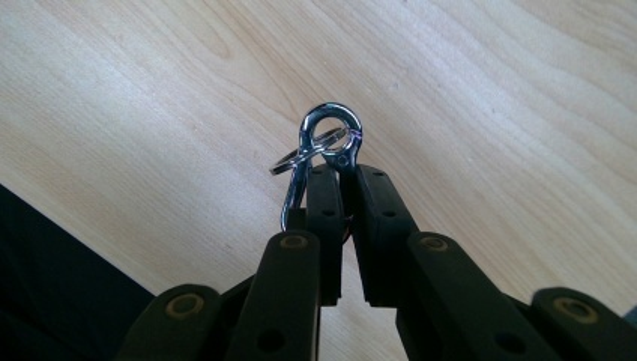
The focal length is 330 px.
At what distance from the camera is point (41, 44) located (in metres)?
0.163

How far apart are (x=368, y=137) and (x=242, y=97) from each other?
70mm

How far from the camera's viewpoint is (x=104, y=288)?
0.200m

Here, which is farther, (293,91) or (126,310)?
(126,310)

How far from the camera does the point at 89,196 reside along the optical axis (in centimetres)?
17.9

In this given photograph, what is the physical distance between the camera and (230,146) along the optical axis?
0.175 m

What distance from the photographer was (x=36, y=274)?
20.3 centimetres

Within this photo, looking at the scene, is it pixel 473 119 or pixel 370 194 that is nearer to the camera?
pixel 370 194

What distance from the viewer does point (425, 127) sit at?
0.174m

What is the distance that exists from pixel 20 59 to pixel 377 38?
0.181m

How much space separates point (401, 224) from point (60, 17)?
0.192 metres

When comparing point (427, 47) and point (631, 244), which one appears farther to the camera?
point (631, 244)

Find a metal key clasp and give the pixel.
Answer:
(319, 151)

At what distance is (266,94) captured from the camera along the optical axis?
17.0 cm

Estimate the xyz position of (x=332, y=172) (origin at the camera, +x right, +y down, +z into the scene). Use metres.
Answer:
(0.005, -0.003, 0.109)

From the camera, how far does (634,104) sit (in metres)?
0.174

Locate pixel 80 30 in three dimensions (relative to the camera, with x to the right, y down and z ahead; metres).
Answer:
(-0.119, -0.075, 0.162)

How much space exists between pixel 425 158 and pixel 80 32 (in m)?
0.189
